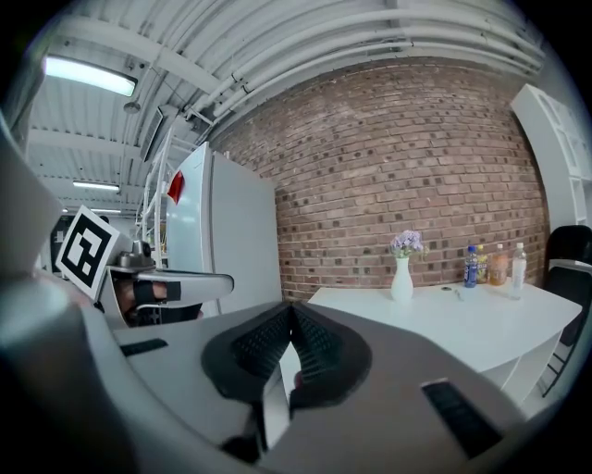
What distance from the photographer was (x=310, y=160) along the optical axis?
0.923 m

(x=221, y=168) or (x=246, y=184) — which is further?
(x=246, y=184)

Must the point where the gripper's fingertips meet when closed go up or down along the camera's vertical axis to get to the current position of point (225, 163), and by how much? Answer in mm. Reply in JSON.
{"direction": "up", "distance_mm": 404}

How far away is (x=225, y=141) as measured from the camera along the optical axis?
56.97 inches

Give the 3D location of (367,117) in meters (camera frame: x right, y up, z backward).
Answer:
(0.499, 0.801, -0.716)

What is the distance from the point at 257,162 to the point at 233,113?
3.200ft

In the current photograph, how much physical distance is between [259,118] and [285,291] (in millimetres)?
1669

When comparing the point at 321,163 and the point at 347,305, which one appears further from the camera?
the point at 321,163

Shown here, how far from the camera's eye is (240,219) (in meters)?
0.675

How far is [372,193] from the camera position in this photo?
29.08 inches

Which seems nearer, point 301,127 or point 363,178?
point 363,178

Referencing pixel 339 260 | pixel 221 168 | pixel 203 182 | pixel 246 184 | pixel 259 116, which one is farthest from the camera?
pixel 259 116

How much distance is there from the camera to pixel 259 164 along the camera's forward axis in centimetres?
115.1

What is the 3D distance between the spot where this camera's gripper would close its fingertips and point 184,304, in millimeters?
105

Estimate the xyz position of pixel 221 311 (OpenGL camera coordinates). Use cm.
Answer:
(-30.9, -32.5, -51.7)

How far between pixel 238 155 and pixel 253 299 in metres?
1.383

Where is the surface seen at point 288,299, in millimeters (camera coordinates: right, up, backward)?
(-44, -488, -1011)

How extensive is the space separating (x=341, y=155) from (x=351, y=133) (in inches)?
6.81

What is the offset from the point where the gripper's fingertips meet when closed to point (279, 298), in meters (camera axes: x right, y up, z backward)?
(-0.092, -0.392, -0.829)

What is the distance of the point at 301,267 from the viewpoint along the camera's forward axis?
37.74 inches

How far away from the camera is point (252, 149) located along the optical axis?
47.23 inches

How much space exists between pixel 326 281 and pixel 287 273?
294mm

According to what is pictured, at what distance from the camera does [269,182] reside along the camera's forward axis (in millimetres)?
946

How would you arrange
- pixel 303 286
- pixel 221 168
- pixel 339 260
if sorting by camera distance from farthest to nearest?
pixel 303 286 → pixel 339 260 → pixel 221 168

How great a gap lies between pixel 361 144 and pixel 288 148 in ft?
1.809

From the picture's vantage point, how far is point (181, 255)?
0.571m

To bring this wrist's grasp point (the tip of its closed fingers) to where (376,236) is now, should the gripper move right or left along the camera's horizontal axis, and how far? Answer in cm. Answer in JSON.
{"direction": "right", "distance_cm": 47.5}
